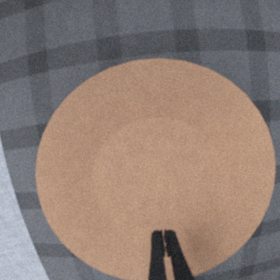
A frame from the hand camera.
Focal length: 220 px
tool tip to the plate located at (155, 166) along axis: 7.5 centimeters
